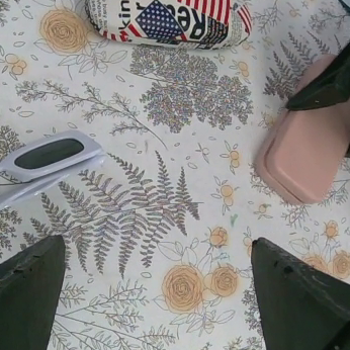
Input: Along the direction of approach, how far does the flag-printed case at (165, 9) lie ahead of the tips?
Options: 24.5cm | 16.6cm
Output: 24.5cm
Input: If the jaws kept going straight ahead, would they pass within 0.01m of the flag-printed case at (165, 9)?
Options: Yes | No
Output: No
